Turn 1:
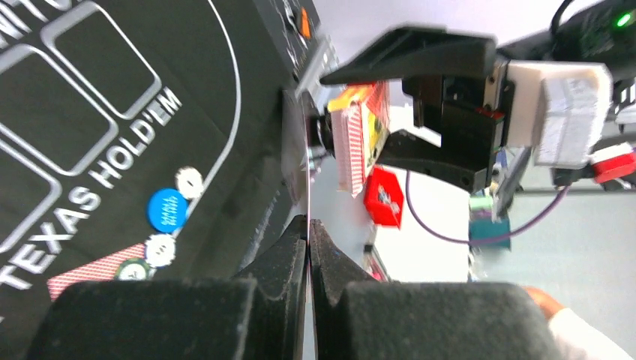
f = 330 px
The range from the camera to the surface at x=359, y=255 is 912 millimetres.
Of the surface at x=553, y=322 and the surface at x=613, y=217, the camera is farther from the surface at x=613, y=217.
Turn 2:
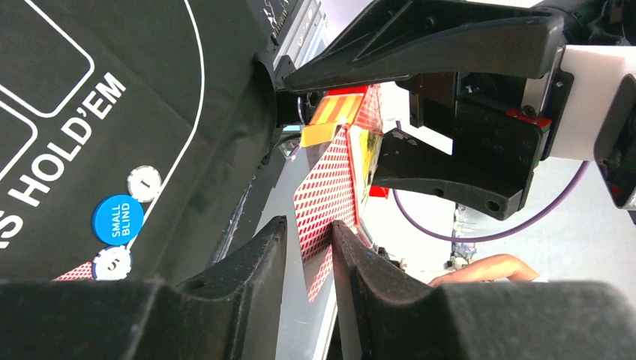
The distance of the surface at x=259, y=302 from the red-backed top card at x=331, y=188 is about 70 millimetres.
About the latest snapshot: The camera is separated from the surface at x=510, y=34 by 126 millimetres.
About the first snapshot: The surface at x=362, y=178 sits 240 millimetres from the camera.
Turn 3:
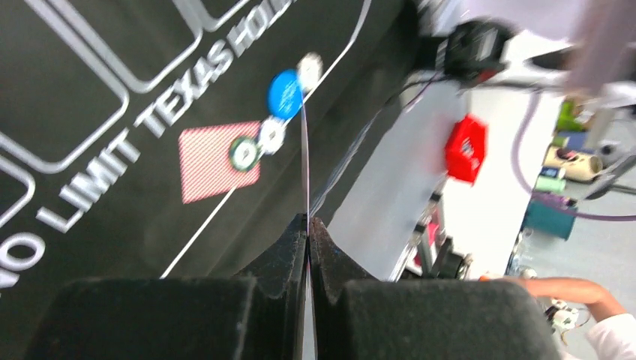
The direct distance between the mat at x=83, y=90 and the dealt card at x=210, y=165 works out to 116 millimetres.
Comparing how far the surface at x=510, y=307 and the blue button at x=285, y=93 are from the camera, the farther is the blue button at x=285, y=93.
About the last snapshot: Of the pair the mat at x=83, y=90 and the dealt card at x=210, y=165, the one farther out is the dealt card.
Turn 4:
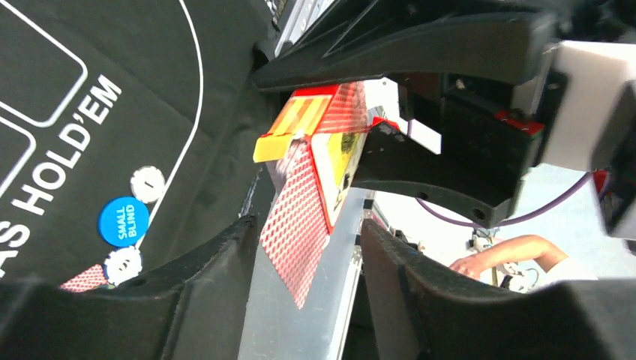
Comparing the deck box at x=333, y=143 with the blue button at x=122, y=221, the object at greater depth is the blue button.
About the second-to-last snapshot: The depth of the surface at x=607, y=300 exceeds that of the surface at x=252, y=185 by 566 millimetres.
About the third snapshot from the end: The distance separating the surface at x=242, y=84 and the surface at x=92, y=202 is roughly 265 millimetres.
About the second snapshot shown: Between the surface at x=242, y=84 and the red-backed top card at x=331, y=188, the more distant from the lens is the surface at x=242, y=84.
